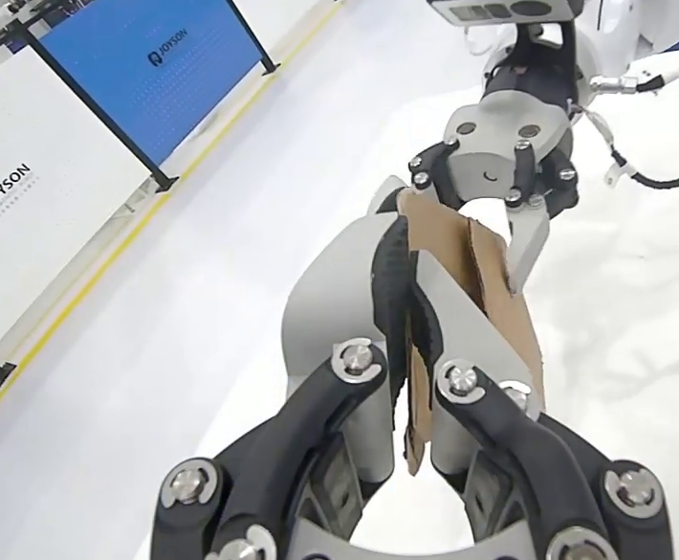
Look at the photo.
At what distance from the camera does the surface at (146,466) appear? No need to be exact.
Roughly 1.7 m.

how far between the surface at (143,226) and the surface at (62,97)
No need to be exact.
Roughly 0.8 m.

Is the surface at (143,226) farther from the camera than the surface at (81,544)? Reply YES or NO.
YES.

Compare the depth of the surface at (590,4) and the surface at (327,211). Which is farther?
The surface at (327,211).

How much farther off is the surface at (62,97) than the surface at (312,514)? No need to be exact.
Roughly 2.6 m.

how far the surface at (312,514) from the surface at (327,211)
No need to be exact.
Roughly 2.0 m.

